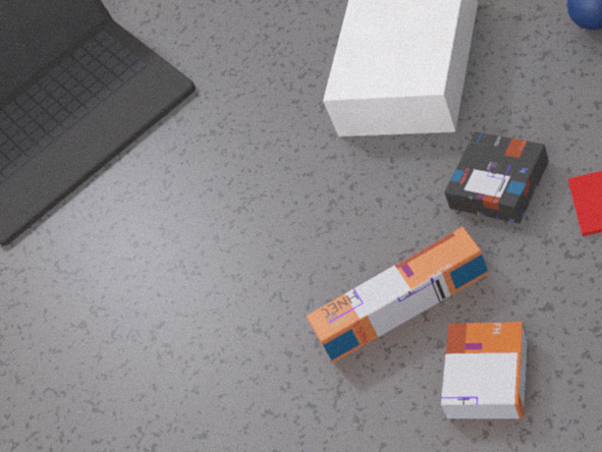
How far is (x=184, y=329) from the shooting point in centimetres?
125.5

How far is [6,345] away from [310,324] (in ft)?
1.219

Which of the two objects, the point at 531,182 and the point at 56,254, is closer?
the point at 531,182

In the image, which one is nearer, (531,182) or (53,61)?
(531,182)

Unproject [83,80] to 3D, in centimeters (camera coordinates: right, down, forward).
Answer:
(-27.8, -18.7, 152.8)

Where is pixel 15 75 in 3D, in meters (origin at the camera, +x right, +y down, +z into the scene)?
(-0.370, -0.195, 1.539)

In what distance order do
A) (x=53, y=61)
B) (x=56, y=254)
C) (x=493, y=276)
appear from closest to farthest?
(x=493, y=276) < (x=56, y=254) < (x=53, y=61)

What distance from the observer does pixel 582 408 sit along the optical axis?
1.068 meters

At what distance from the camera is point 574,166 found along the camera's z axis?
122.8 cm

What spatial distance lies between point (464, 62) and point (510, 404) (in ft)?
1.447

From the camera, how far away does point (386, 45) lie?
132.4 cm

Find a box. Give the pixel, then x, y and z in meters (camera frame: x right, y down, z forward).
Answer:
[497, 177], at (0.198, -0.049, 1.211)

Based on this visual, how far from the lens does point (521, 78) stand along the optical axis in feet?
4.331

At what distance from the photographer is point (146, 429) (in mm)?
1195

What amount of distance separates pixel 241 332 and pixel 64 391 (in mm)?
200

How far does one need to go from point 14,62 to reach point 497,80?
622 millimetres

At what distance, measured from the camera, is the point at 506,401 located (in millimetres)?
1063

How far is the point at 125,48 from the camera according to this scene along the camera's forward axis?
5.048 feet
